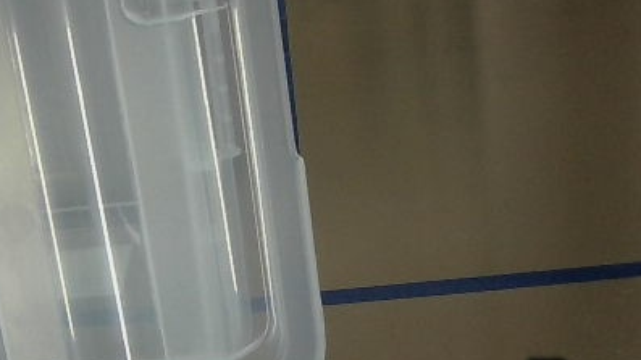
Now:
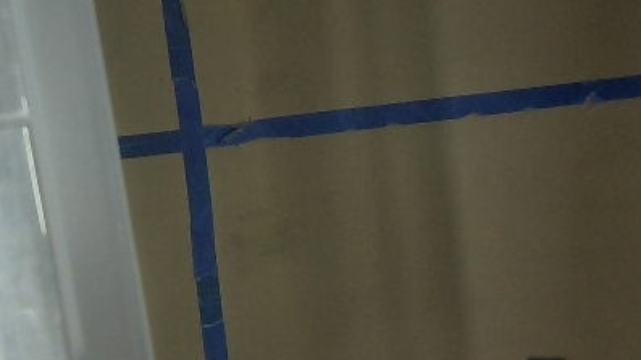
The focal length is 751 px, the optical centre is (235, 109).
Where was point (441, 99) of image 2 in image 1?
out of view
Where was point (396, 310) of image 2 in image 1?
[422, 50]
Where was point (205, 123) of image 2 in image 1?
out of view
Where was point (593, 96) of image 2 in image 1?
out of view
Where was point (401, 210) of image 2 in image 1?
out of view
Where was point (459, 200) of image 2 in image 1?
out of view
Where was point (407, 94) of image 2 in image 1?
out of view
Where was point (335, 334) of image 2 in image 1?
[374, 68]
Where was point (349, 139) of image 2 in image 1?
out of view
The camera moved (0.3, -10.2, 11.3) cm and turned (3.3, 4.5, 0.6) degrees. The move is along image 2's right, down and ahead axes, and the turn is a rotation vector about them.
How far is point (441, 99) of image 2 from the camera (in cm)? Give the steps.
Match in image 1: out of view, so can't triangulate
Estimated depth ~ 32.9 cm
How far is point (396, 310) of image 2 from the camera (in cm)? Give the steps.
Match in image 1: (422, 50)
Lens distortion: small
Without the rotation = (422, 50) rotated by (-3.3, -4.5, -0.6) degrees = (360, 92)
Shift in y = 92 - 310 = -218 px
Pixels from centre = 92 - 109 = -17 px
Depth = (focal length * move down - pixels from centre * move ahead) / shift = (751 * (-10.2) - (-17) * 11.3) / (-218) = (-7660.2 - (-192.1)) / (-218) = -7468.1 / (-218) = 34.3 cm
